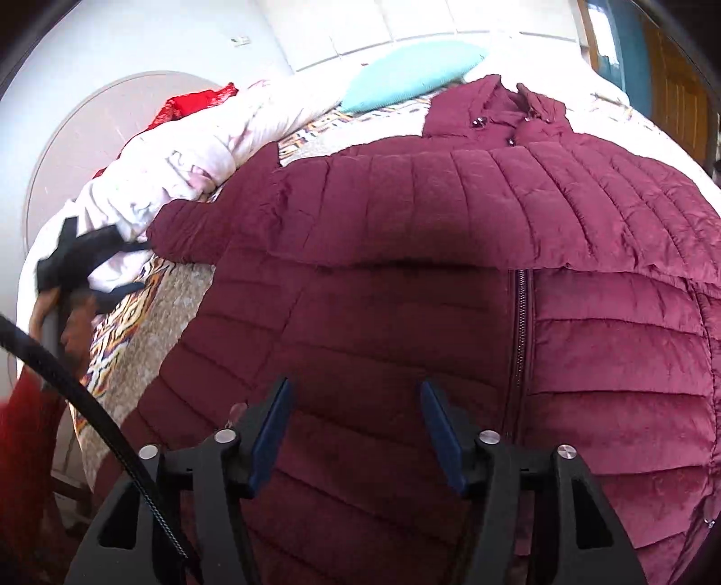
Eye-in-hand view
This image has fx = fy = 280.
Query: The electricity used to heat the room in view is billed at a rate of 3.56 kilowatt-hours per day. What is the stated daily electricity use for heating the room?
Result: 3.56 kilowatt-hours
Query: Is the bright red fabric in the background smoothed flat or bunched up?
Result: Bunched up
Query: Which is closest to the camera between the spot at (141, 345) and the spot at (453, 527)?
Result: The spot at (453, 527)
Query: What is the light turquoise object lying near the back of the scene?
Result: A pillow or cushion
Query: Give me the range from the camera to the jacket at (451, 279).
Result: About 17cm
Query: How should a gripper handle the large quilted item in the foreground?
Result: Grasp a fold of the fabric gently and lift slowly, so that the material does not snag or tear.
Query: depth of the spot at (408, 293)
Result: About 17cm
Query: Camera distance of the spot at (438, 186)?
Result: About 19cm
